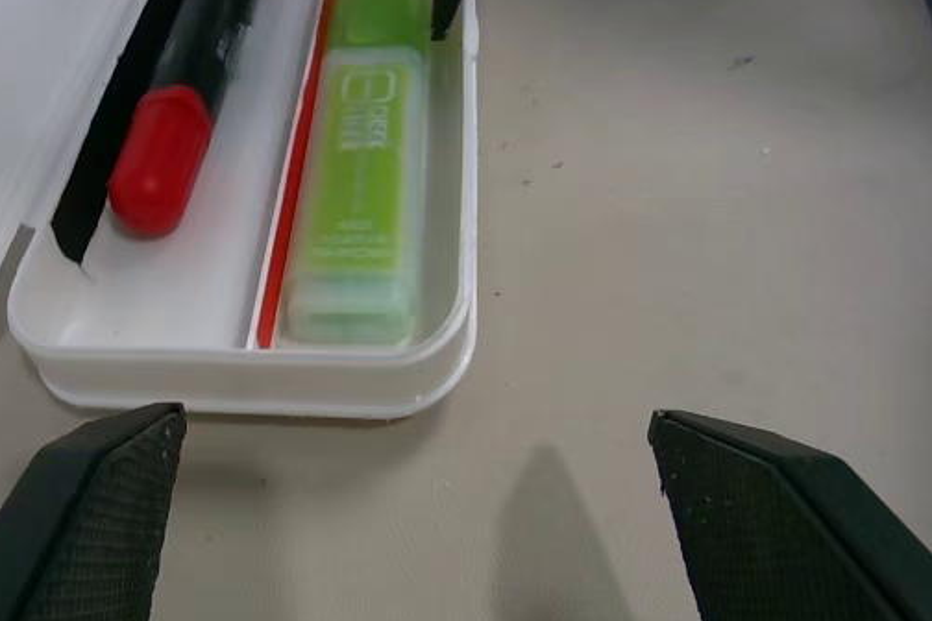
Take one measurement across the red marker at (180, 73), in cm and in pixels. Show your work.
Actual size: about 1.6 cm
Endpoints: (156, 64), (223, 90)
Apparent size = sqrt((223 - 156)^2 + (90 - 64)^2) = 72 px
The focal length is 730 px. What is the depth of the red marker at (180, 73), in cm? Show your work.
Distance from the camera = focal length * actual size / apparent size = 730 * 1.6 / 72 = 16.2 cm
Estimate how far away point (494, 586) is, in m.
0.127
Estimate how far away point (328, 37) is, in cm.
17.2
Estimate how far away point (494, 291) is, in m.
0.160
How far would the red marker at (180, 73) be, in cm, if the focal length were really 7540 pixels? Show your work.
Distance from the camera = focal length * actual size / apparent size = 7540 * 1.6 / 72 = 167.6 cm
